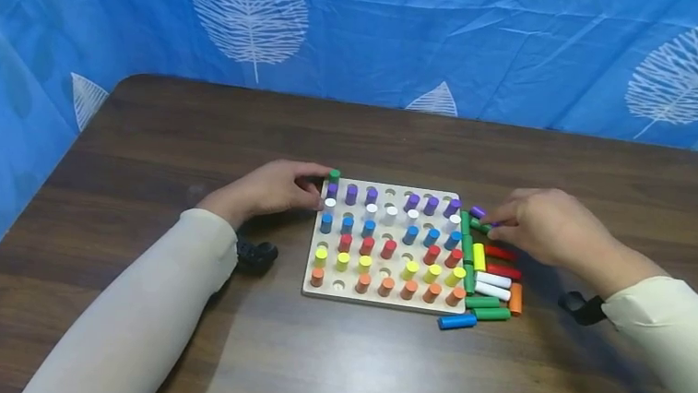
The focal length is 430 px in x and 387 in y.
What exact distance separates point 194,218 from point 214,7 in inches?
13.79

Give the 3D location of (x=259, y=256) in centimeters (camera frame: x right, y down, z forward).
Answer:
(-10.4, 7.7, 49.1)

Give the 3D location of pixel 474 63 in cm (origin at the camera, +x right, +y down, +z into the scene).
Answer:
(18.3, -21.7, 64.8)

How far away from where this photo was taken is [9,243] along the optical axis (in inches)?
19.79

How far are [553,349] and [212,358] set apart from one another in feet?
1.252

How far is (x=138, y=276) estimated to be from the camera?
36.5 centimetres

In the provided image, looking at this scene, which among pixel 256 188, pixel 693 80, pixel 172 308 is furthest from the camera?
pixel 693 80

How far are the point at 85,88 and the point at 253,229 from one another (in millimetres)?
362

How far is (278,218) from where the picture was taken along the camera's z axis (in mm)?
564

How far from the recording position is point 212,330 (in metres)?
0.475

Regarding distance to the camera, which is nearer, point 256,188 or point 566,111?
point 256,188

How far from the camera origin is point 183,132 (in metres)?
0.645

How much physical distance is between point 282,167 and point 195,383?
283 mm

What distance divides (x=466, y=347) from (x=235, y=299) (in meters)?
0.270

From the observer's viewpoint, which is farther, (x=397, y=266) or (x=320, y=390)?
(x=397, y=266)

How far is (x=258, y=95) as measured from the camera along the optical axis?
741mm

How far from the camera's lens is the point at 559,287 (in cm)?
55.3

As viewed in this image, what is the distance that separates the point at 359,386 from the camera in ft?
1.501

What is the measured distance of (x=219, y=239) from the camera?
0.437 m

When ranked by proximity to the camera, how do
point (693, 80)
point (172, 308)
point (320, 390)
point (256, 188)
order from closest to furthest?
point (172, 308) → point (320, 390) → point (256, 188) → point (693, 80)

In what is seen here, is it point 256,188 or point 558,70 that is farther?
point 558,70

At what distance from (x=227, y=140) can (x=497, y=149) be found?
420 millimetres

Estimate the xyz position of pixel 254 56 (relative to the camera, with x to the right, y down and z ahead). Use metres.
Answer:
(-0.148, -0.242, 0.660)
